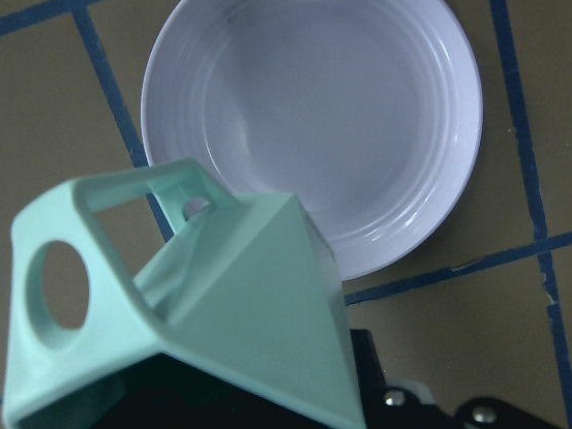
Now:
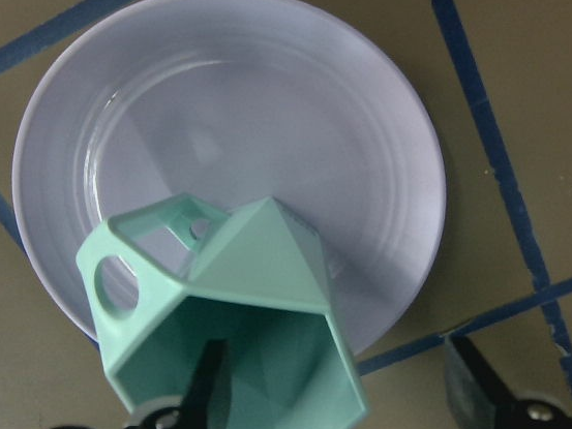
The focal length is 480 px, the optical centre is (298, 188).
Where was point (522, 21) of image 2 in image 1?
[553, 12]
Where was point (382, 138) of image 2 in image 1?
[434, 84]
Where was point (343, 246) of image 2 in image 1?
[387, 174]
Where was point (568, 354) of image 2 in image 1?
[554, 302]
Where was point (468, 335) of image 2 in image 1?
[474, 273]
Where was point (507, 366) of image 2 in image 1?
[502, 306]
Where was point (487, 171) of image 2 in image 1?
[510, 129]
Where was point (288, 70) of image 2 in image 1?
[370, 19]
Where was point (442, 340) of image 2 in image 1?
[453, 274]
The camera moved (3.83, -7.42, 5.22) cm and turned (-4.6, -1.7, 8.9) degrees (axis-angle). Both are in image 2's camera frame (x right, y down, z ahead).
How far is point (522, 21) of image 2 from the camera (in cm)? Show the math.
Match in image 1: (553, 12)
Lens distortion: small
With the camera's turn undone = (553, 12) rotated by (4.6, 1.7, -8.9) degrees = (546, -77)
Shift in y = -77 − 21 = -98 px
Pixels from centre = -77 − 188 = -265 px
Depth = (focal length × move down − pixels from centre × move ahead) / shift = (480 × (-7.42) − (-265) × 5.22) / (-98) = (-3561.6 − (-1383.3)) / (-98) = -2178.3 / (-98) = 22.2 cm
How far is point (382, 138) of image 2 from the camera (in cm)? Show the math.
Match in image 1: (434, 84)
Lens distortion: small
With the camera's turn undone = (434, 84) rotated by (4.6, 1.7, -8.9) degrees = (431, 20)
Shift in y = 20 − 138 = -118 px
Pixels from centre = 20 − 188 = -168 px
Depth = (focal length × move down − pixels from centre × move ahead) / shift = (480 × (-7.42) − (-168) × 5.22) / (-118) = (-3561.6 − (-876.96)) / (-118) = -2684.64 / (-118) = 22.8 cm
